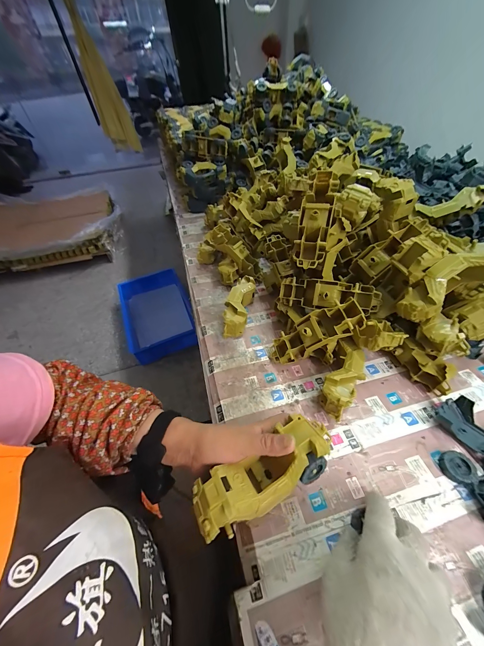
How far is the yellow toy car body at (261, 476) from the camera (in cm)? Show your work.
Opposite edges: (197, 523), (328, 433)
Physical span ~ 18.5 cm
Span in pixels = sqrt((328 - 197)**2 + (523 - 433)**2) = 159 px
Focal length ~ 230 px
Depth = focal length * physical span / span in pixels = 230 * 18.5 / 159 = 26.8 cm
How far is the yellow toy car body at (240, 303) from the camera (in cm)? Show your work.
Opposite edges: (246, 276), (229, 338)
Physical span ~ 14.5 cm
Span in pixels = sqrt((246 - 229)**2 + (338 - 276)**2) = 64 px
Depth = focal length * physical span / span in pixels = 230 * 14.5 / 64 = 52.1 cm
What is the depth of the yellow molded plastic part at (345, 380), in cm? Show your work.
Opposite edges: (357, 346), (330, 415)
Physical span ~ 12.4 cm
Span in pixels = sqrt((357 - 330)**2 + (415 - 346)**2) = 74 px
Depth = focal length * physical span / span in pixels = 230 * 12.4 / 74 = 38.5 cm
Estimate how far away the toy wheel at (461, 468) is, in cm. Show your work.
Opposite edges: (441, 452), (475, 482)
Physical span ~ 6.2 cm
Span in pixels = sqrt((475 - 441)**2 + (482 - 452)**2) = 45 px
Depth = focal length * physical span / span in pixels = 230 * 6.2 / 45 = 31.7 cm
